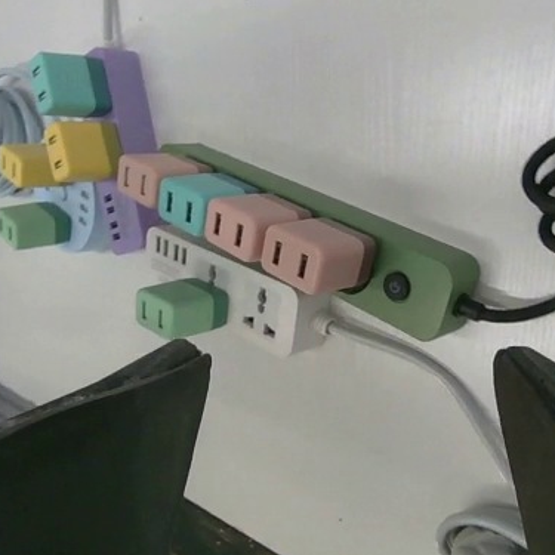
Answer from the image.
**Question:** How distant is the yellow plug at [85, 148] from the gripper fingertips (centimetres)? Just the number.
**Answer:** 34

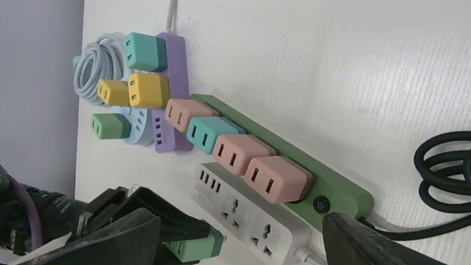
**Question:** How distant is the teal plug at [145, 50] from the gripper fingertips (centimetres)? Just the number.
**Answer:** 34

